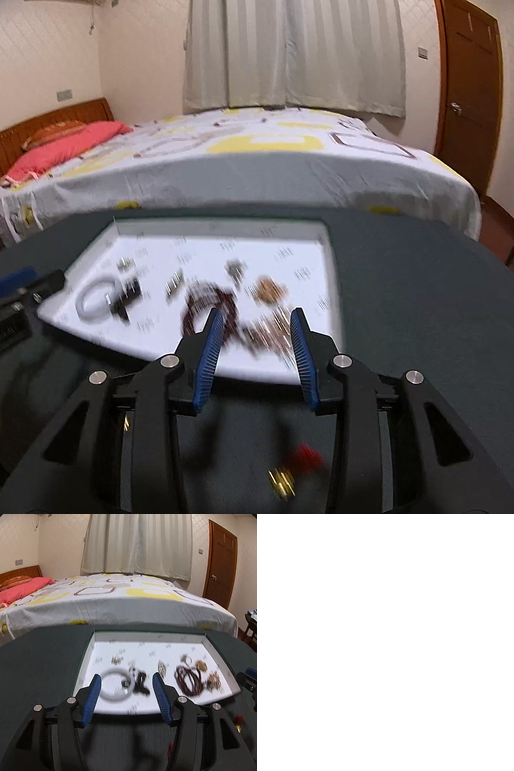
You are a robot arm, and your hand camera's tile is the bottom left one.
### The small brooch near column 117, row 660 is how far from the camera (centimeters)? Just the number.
26.8

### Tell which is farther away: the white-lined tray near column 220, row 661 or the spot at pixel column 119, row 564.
spot at pixel column 119, row 564

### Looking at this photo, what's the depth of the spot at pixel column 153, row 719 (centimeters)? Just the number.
15.9

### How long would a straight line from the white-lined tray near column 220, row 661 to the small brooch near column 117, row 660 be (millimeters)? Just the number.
267

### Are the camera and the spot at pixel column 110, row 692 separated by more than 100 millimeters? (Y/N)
Y.

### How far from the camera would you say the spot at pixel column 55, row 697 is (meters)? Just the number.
0.180

